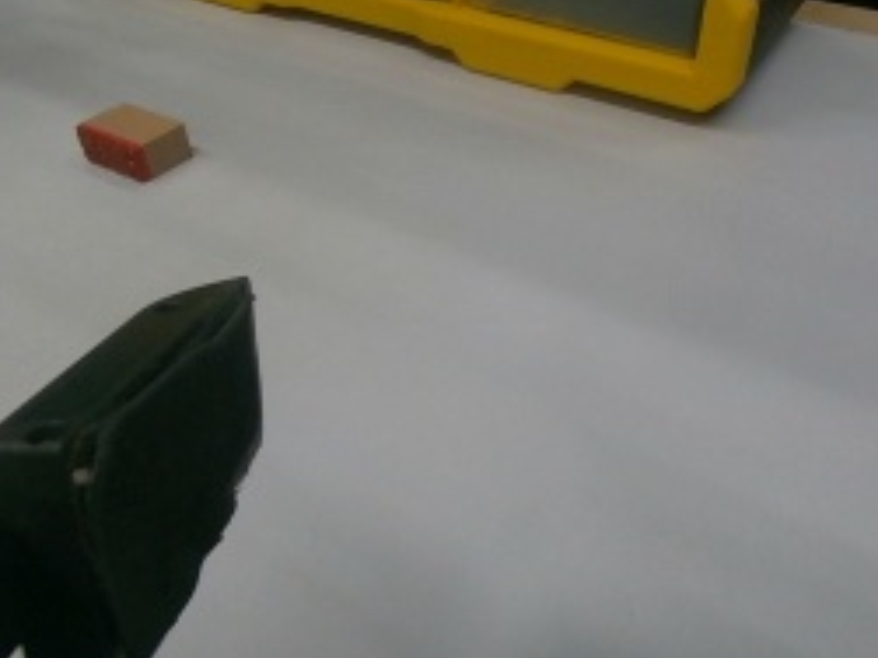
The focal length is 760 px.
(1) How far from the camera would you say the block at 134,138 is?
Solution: Its depth is about 28.5cm.
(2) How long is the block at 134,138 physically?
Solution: 4.2cm, roughly.
